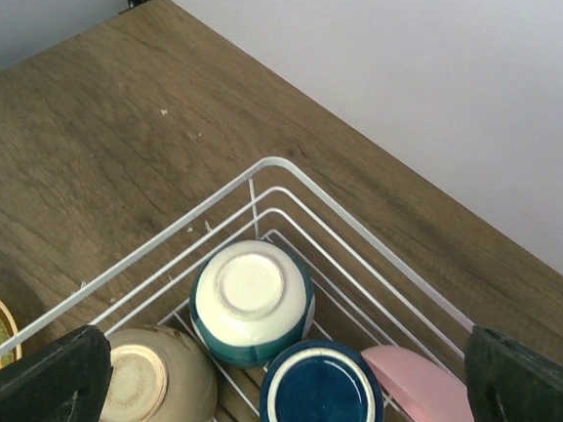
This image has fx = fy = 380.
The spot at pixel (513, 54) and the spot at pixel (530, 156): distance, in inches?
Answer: 4.1
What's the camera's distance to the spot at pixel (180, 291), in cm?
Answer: 38.6
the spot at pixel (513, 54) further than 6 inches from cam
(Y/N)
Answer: Y
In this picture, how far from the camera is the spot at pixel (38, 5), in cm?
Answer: 57.2
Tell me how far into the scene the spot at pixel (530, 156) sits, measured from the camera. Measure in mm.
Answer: 367
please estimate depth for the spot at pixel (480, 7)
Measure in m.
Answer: 0.315
